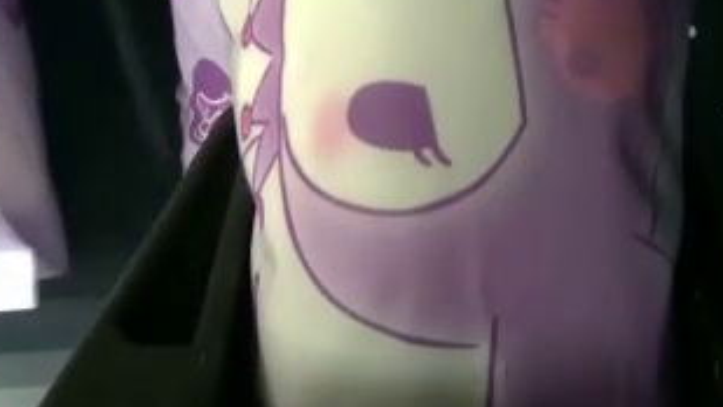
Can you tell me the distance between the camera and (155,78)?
0.667 ft

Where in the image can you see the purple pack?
(448,122)

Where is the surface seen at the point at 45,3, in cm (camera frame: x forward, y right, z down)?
(20.7, -8.5, -5.4)

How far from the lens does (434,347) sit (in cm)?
7.8

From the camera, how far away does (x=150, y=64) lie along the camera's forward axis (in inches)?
8.06

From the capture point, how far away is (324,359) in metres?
0.081

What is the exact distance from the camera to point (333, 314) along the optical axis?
80 mm

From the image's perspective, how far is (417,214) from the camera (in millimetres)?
77

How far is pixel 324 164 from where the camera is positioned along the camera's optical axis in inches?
3.10

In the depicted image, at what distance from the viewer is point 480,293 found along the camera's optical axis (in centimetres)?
7.6

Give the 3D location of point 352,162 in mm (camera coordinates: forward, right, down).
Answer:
(78, -1, -4)
